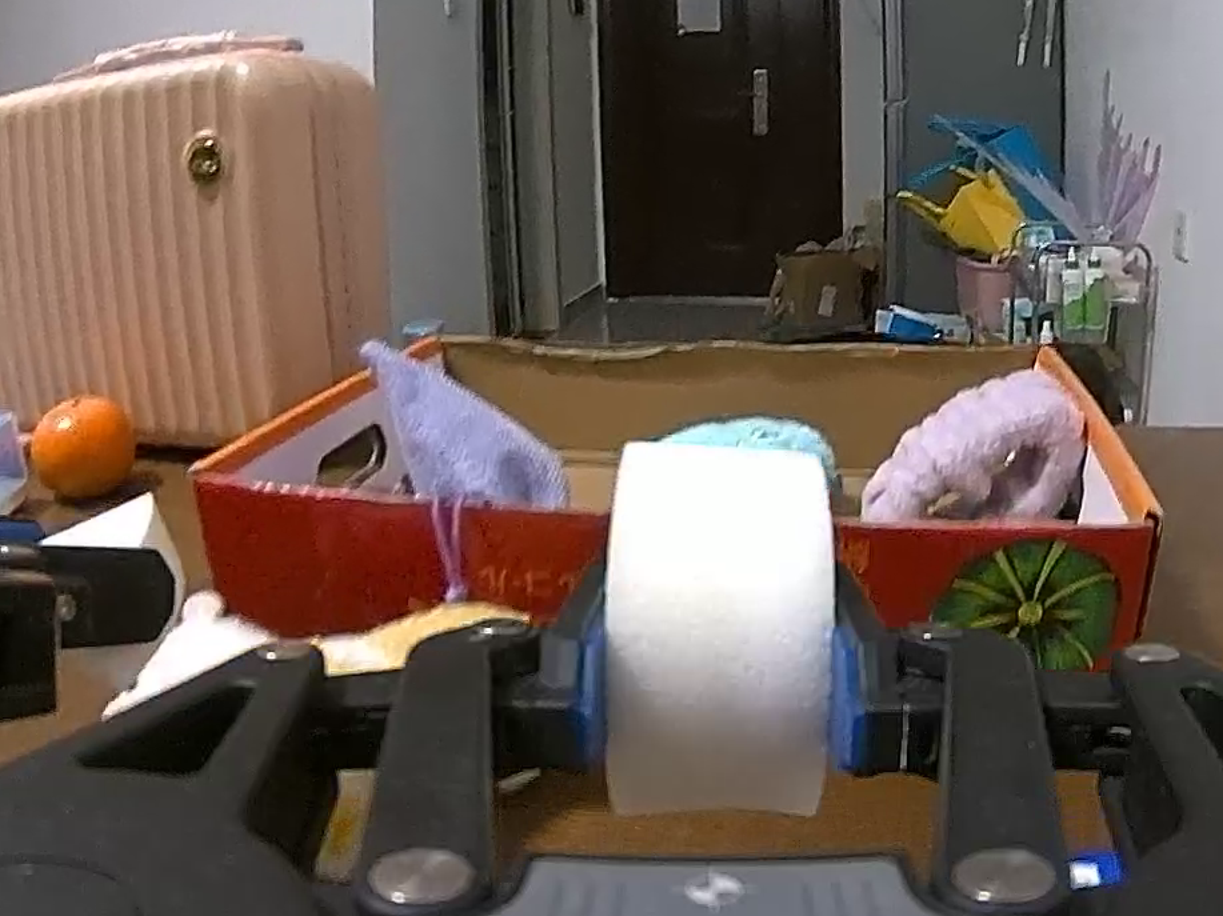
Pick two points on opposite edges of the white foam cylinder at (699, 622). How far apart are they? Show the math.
True size ≈ 2.8 cm
Edges: (603, 622), (836, 622)
Apparent size = 836 − 603 = 233 px
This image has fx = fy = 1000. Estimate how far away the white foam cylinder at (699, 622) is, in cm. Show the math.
Depth = focal length × true size / apparent size = 1000 × 2.8 / 233 = 12.0 cm
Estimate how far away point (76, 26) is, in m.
2.750
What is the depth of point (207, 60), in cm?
48.5
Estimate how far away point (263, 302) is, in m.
0.507
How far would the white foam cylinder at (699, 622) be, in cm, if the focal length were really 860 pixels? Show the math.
Depth = focal length × true size / apparent size = 860 × 2.8 / 233 = 10.3 cm
